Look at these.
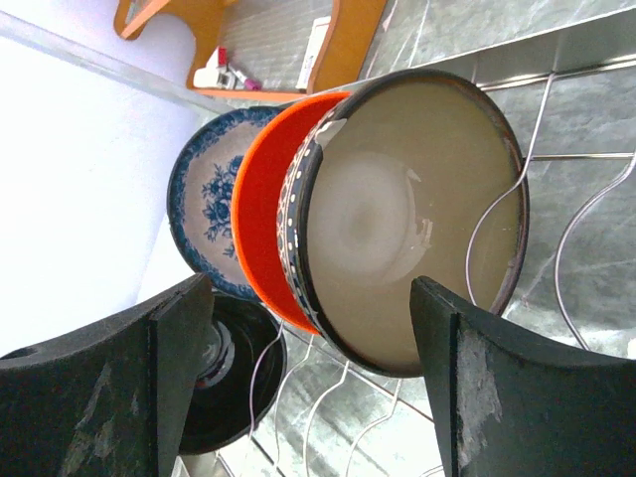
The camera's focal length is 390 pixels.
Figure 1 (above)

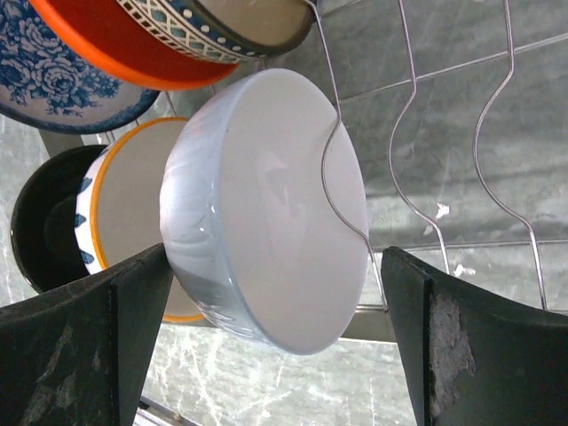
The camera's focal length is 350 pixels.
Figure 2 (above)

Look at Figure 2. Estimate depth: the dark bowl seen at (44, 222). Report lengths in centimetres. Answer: 24.7
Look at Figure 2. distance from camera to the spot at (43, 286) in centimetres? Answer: 23.6
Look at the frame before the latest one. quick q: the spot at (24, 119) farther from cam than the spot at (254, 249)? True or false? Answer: true
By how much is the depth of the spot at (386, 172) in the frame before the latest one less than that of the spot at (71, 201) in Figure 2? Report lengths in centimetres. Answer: 9.7
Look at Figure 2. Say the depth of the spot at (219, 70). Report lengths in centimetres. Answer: 15.7
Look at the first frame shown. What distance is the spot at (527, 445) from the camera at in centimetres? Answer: 6.7
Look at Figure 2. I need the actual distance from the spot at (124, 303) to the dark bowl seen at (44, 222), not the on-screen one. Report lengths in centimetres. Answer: 19.2
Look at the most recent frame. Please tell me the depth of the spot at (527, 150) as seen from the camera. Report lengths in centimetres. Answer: 18.4
